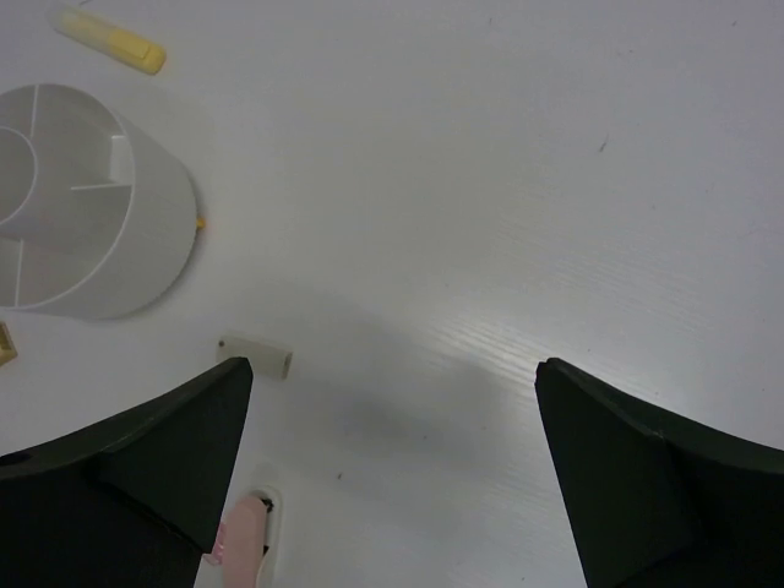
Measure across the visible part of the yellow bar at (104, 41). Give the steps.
Physical size ~ 2.6 cm
Edges: (100, 51), (113, 24)
Apparent size = sqrt((113 - 100)**2 + (51 - 24)**2) = 30 px
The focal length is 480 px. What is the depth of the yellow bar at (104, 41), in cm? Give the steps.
Distance = focal length * physical size / apparent size = 480 * 2.6 / 30 = 41.6 cm
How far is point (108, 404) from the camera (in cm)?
36.5
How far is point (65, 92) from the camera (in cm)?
30.9
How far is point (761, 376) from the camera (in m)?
0.31
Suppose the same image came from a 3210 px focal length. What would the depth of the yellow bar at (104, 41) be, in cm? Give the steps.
Distance = focal length * physical size / apparent size = 3210 * 2.6 / 30 = 278.2 cm
